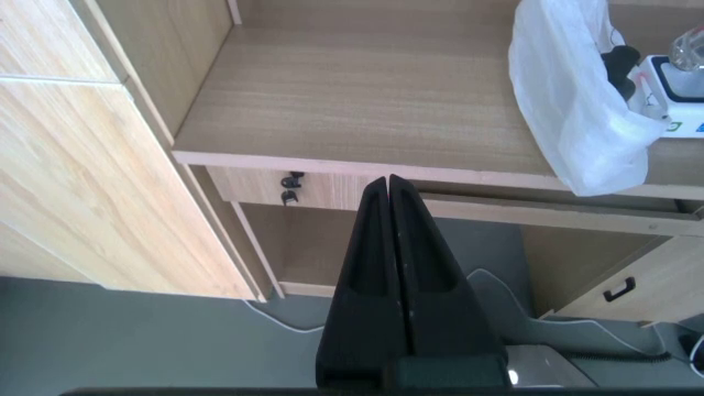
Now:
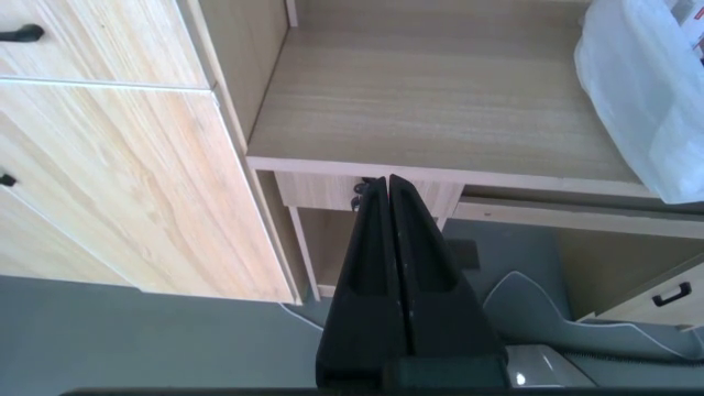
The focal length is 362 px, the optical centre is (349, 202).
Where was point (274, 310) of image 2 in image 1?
[239, 308]
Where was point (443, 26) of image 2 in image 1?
[386, 24]
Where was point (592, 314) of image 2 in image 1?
[551, 310]
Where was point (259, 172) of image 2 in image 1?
[191, 166]
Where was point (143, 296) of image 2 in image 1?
[108, 294]
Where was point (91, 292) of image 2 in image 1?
[58, 289]
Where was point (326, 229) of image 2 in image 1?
[290, 227]
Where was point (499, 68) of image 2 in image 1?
[435, 65]
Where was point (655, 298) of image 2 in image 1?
[605, 294]
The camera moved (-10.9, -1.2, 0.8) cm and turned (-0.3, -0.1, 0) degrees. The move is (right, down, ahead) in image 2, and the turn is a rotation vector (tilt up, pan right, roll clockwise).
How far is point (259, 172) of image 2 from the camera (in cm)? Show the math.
Match in image 1: (191, 166)
Lens distortion: small
With the camera's turn undone = (191, 166) rotated by (0.3, 0.1, 0) degrees = (192, 164)
Shift in x = 192 - 259 = -67 px
Pixels from centre = 192 - 349 = -157 px
Depth = (focal length * move right - pixels from centre * move ahead) / shift = (362 * (-10.9) - (-157) * 0.8) / (-67) = (-3945.8 - (-125.6)) / (-67) = -3820.2 / (-67) = 57.0 cm
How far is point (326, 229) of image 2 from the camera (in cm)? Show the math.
Match in image 1: (290, 227)
Lens distortion: small
With the camera's turn undone = (290, 227) rotated by (0.3, 0.1, 0) degrees = (291, 225)
Shift in x = 291 - 326 = -35 px
Pixels from centre = 291 - 349 = -58 px
Depth = (focal length * move right - pixels from centre * move ahead) / shift = (362 * (-10.9) - (-58) * 0.8) / (-35) = (-3945.8 - (-46.4)) / (-35) = -3899.4 / (-35) = 111.4 cm
